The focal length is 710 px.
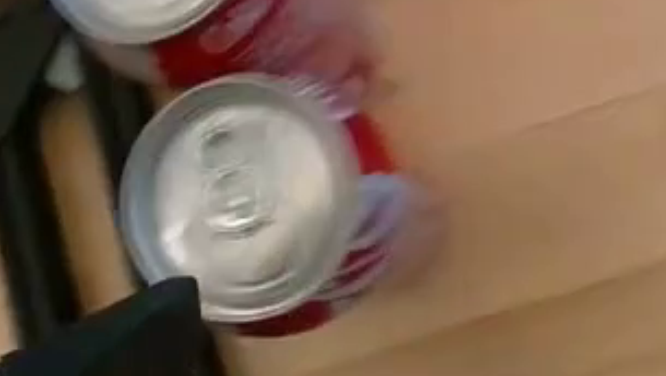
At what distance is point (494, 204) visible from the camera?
25.8 cm

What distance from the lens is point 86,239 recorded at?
29.4 cm

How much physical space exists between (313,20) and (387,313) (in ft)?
0.402

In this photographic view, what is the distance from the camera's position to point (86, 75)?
0.925ft

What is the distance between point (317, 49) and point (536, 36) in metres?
0.097

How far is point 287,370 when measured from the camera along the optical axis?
0.275 m

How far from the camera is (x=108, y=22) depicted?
16.7 cm

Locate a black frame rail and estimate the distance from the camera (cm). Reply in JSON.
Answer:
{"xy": [31, 261], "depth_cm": 28.4}

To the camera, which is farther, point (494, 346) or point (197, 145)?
point (494, 346)

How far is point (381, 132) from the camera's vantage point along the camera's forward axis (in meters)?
0.269

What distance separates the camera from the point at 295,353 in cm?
27.5

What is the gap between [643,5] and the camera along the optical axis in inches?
9.72

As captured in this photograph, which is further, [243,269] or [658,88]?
[658,88]

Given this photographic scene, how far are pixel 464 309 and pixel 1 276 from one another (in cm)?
18.3

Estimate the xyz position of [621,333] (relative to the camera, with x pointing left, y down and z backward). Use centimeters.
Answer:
(-10.2, 5.1, -24.5)

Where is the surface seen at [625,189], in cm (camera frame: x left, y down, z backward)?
(-10.4, 0.0, -24.6)

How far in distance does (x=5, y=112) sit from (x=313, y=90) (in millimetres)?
182

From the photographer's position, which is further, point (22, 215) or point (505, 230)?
point (22, 215)
